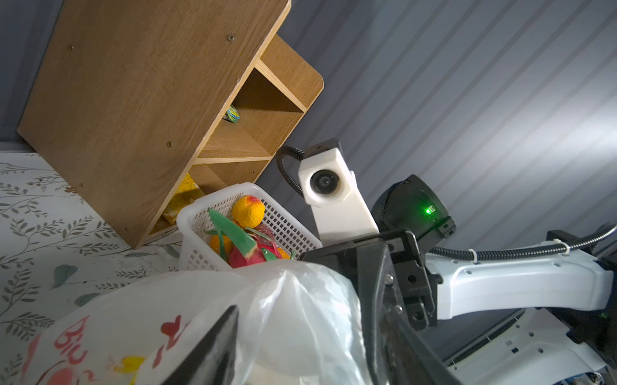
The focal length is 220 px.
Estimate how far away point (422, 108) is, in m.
0.548
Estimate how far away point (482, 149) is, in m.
0.535
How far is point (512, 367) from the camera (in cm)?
28.3
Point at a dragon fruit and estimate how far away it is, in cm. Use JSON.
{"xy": [246, 257], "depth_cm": 36.2}
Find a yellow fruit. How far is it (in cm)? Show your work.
Position in the image: (248, 210)
Endpoints: (234, 203), (261, 220)
Size in the image = √((261 - 234)² + (220 - 203)²) = 32 px
Actual size ≈ 6.6 cm
Distance = focal length · actual size / size in the image = 220 · 6.6 / 32 = 45.4 cm
